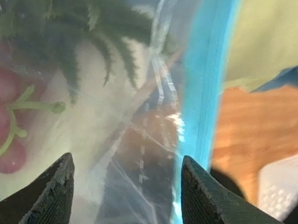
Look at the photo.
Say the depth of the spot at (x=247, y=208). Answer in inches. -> 4
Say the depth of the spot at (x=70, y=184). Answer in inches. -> 5
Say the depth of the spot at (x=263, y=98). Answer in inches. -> 21
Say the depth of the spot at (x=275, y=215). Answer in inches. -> 21
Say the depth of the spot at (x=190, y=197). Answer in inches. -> 5
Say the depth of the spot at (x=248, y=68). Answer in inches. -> 13
